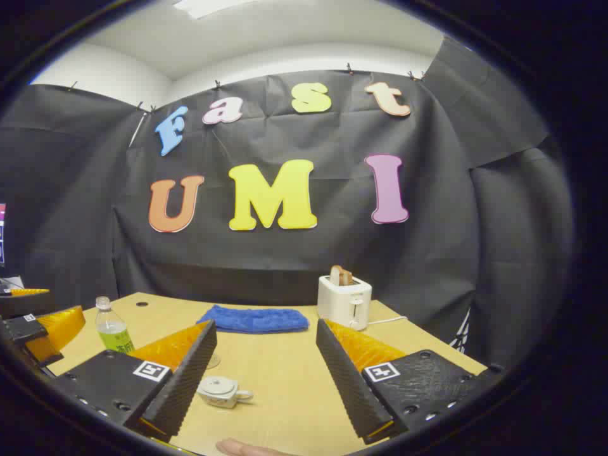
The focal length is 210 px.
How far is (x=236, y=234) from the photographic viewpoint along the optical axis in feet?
2.700

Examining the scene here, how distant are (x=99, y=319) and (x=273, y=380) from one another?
37.0cm

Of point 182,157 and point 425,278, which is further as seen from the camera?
point 182,157

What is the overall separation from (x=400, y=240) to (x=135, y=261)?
1.302 m

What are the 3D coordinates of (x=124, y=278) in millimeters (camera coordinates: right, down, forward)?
(-1014, 311, 827)

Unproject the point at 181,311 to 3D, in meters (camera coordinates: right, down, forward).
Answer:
(-0.465, 0.363, 0.644)

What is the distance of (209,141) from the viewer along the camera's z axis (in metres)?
0.874

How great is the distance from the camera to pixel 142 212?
0.859 m

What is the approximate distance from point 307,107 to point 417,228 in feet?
2.539

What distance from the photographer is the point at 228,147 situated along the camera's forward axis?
0.861 m

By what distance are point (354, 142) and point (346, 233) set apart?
43.9cm

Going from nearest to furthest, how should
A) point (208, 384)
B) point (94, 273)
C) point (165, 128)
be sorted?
1. point (208, 384)
2. point (94, 273)
3. point (165, 128)

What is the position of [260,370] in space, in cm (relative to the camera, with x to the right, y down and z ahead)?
(-7.9, 35.3, 35.1)

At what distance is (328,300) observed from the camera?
1.997 feet

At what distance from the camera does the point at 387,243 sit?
2.571 feet

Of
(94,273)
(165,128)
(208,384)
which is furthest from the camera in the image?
(165,128)

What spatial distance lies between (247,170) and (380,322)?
0.844 m

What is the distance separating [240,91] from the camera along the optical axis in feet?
2.954

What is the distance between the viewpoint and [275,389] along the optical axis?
0.282 metres

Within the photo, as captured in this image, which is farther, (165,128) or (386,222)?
(165,128)

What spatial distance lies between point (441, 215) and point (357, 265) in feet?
1.472

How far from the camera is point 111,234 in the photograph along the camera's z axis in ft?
2.690

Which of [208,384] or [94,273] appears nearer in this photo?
[208,384]
